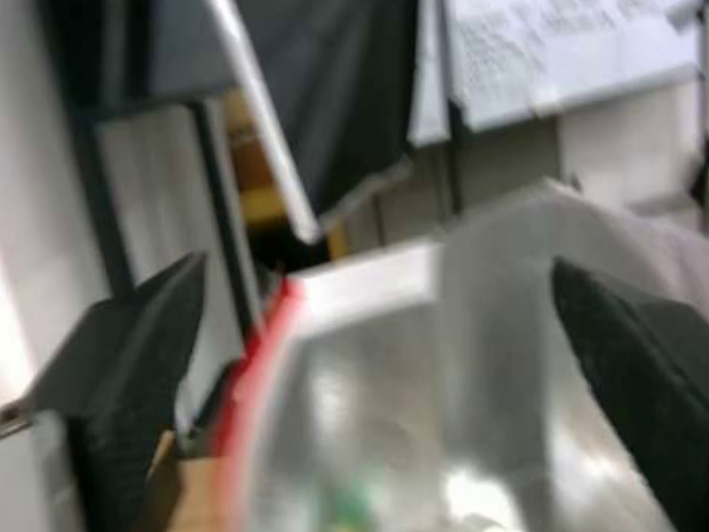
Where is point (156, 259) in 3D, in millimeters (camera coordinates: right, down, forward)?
(-463, -9, 1125)

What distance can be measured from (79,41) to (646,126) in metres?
2.513

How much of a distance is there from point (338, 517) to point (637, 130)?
2603mm

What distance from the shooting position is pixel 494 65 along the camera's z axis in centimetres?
218.9

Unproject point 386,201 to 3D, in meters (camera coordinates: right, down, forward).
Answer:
(0.167, -0.261, 2.698)

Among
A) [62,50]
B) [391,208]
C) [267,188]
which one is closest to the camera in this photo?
[62,50]

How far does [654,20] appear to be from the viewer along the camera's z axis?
7.005ft

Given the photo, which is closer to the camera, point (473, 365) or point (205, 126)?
point (473, 365)

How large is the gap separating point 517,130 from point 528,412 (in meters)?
2.266

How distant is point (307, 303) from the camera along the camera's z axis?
0.319m

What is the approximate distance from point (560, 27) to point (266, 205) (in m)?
1.430

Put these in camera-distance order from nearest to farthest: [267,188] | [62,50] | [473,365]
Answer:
[473,365] < [62,50] < [267,188]

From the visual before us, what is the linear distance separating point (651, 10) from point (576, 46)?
32.2 cm

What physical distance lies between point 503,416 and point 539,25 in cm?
205.7

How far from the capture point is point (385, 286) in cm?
34.1

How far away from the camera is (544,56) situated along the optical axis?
2.178 meters

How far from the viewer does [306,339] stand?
1.004ft

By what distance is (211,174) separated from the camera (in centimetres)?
127.5

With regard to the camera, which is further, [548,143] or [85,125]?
[548,143]

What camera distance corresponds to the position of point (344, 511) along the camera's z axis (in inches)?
13.82

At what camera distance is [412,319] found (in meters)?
0.352

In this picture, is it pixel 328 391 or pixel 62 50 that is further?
pixel 62 50

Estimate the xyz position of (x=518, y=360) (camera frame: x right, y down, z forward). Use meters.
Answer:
(0.133, 0.058, 0.406)
